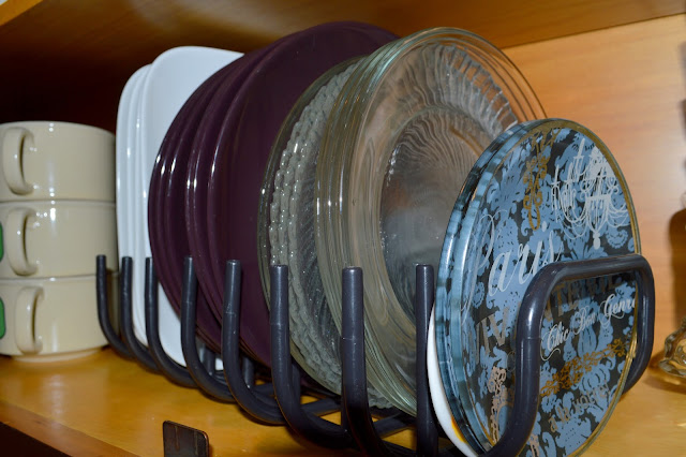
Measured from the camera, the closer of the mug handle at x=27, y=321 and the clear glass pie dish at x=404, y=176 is the clear glass pie dish.
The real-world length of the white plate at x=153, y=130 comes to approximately 239mm.
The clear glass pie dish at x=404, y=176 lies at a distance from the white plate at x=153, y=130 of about 237mm.
